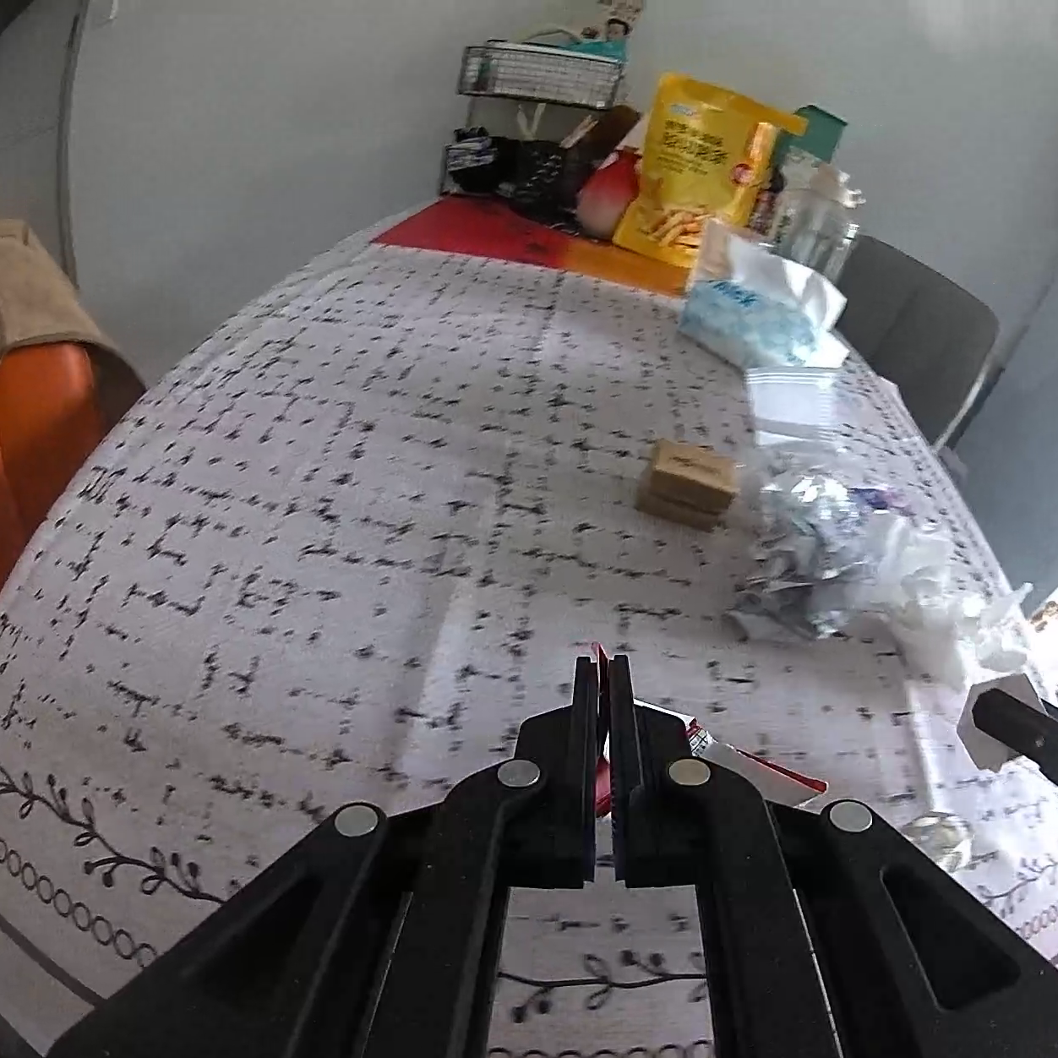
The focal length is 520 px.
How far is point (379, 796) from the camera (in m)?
0.146
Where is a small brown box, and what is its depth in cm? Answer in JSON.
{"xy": [686, 484], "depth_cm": 25.3}
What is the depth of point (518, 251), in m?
0.533
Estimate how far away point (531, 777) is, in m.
0.076
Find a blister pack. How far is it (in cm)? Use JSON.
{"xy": [940, 833], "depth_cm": 16.4}
